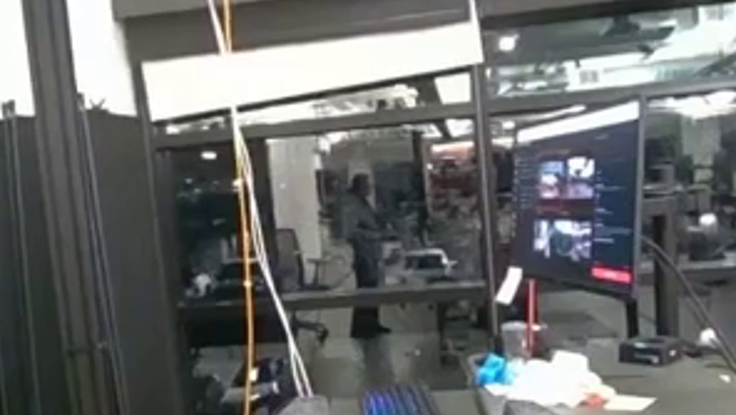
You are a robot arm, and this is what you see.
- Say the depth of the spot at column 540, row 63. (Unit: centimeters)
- 361.3 cm
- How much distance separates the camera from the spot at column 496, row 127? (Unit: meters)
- 3.604 m
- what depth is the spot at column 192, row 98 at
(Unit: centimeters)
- 358.3 cm
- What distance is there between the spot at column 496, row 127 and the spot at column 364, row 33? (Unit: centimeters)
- 70.3 cm
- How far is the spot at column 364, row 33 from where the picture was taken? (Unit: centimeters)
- 357.9 cm
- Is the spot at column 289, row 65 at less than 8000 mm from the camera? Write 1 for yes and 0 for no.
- 1
